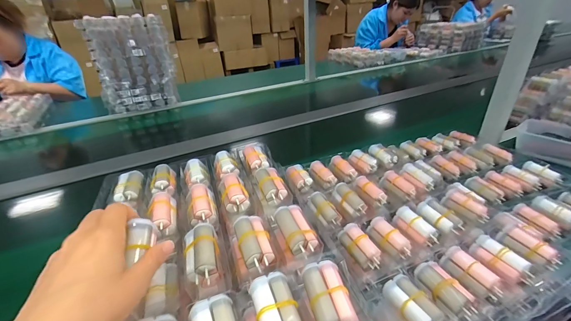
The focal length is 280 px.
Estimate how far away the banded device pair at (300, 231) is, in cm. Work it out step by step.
Opposite edges: (279, 207), (306, 258)
Actual span ≈ 6.9 cm
Apparent span = √((306 - 279)² + (258 - 207)²) = 58 px
Distance = focal length · actual span / apparent span = 280 · 6.9 / 58 = 33.3 cm
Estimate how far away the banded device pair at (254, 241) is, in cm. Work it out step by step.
Opposite edges: (246, 215), (262, 273)
Actual span ≈ 6.8 cm
Apparent span = √((262 - 246)² + (273 - 215)²) = 60 px
Distance = focal length · actual span / apparent span = 280 · 6.8 / 60 = 31.7 cm
